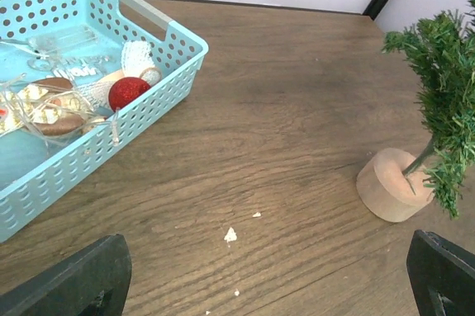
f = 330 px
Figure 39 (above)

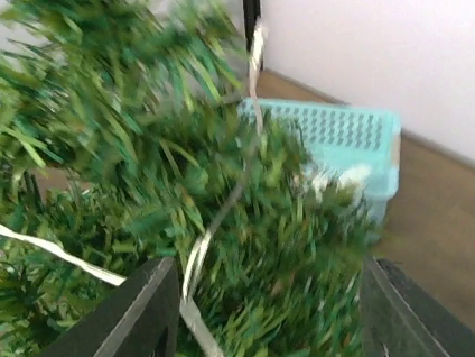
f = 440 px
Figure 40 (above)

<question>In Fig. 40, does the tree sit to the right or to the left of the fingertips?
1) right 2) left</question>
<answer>2)</answer>
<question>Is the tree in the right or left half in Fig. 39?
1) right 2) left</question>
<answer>1)</answer>
